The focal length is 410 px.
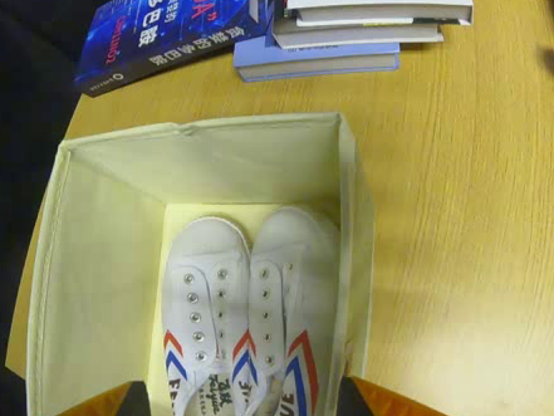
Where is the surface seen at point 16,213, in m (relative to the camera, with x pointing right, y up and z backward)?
(-0.605, -0.006, -0.828)

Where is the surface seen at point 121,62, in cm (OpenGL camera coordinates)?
(-19.1, 21.3, -46.2)

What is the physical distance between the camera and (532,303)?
29.4cm

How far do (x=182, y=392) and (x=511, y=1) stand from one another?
1.916ft

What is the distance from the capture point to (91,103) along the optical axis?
1.771 ft

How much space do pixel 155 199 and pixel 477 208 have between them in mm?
299

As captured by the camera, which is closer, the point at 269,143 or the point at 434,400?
the point at 269,143

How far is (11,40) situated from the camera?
0.75 meters

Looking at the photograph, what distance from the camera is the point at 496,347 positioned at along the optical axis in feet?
0.96

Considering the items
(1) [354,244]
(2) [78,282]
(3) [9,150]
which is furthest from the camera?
(3) [9,150]

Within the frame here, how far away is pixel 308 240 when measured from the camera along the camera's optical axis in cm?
29.8

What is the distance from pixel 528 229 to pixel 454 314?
0.11 metres

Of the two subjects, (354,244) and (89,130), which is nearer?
(354,244)

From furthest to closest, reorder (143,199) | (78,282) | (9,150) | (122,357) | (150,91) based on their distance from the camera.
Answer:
(9,150) → (150,91) → (143,199) → (122,357) → (78,282)

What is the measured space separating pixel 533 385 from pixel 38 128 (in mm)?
1067

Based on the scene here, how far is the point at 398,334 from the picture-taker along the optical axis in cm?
32.5

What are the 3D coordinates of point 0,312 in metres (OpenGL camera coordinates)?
(-0.646, -0.275, -0.782)

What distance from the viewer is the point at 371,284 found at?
0.34m

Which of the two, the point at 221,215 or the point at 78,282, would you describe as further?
the point at 221,215

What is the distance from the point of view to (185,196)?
376 millimetres

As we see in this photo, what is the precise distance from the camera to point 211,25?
396 millimetres

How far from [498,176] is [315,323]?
22.3 cm

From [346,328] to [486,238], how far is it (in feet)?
0.71
